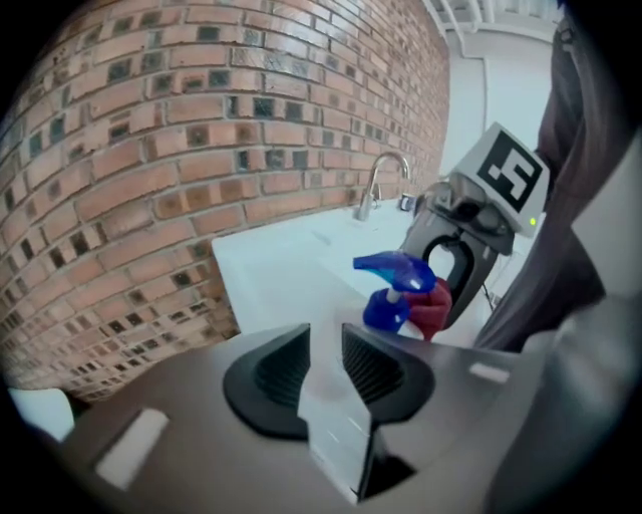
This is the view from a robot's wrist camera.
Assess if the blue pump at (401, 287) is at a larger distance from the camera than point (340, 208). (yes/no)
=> No
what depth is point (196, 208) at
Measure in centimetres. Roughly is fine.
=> Maybe 26 centimetres.
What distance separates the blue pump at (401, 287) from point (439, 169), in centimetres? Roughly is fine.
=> Somewhere around 177 centimetres.
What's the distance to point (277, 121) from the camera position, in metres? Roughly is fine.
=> About 0.28 metres.
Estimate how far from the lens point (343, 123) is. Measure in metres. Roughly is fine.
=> Its depth is about 0.39 metres.
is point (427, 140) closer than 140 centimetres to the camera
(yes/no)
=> Yes
